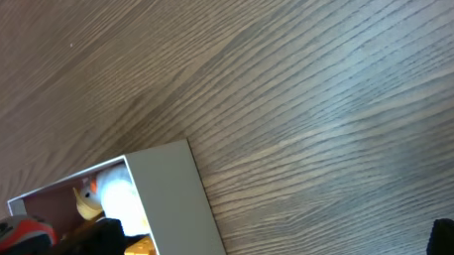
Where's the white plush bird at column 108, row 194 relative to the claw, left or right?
left
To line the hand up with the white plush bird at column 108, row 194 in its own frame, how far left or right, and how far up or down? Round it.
left by 7 inches, then down by 5 inches
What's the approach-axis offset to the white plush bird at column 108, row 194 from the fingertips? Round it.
8 inches
